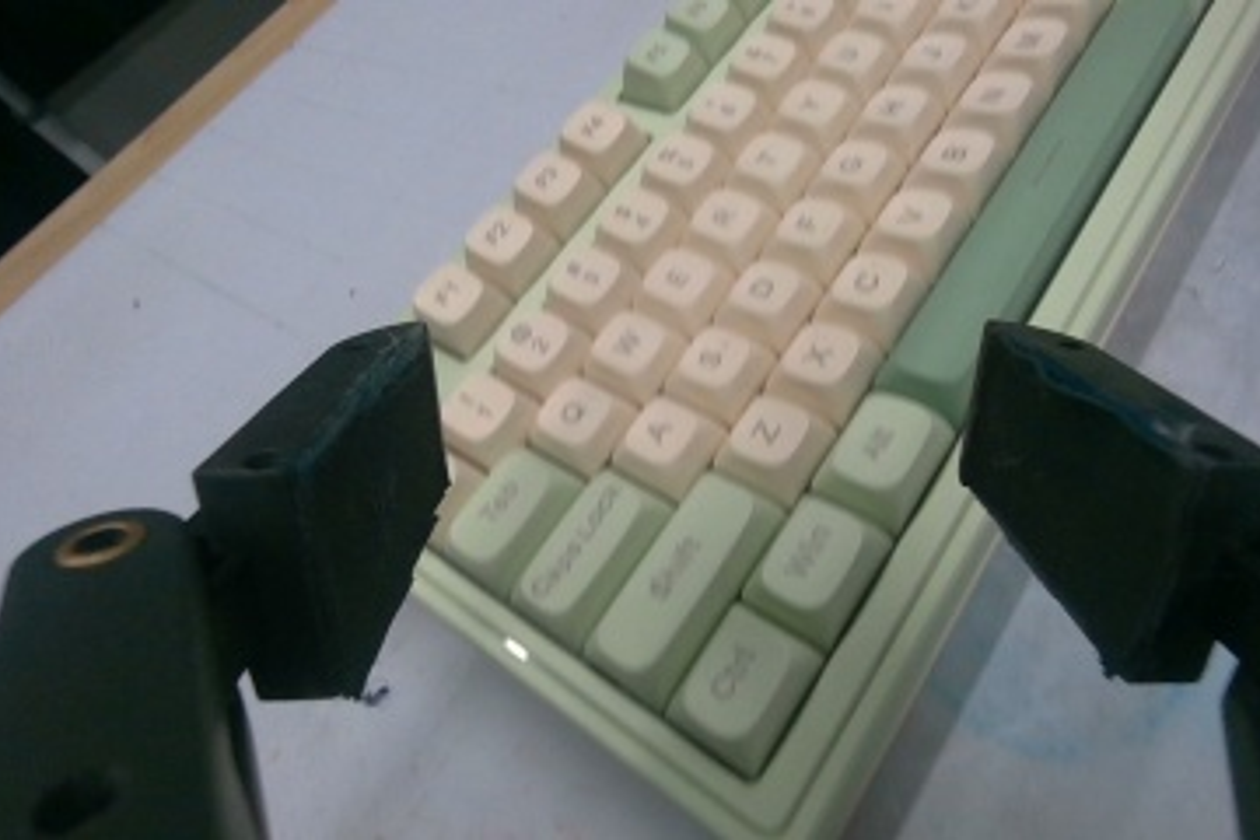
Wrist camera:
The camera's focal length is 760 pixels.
1. After flipping this image so top swaps with bottom, is the keyboard at <848, 180> on the left or right?
Right.
2. If you ran np.flipud on the photo, which side would the keyboard at <848, 180> appear on, right or left?
Right.
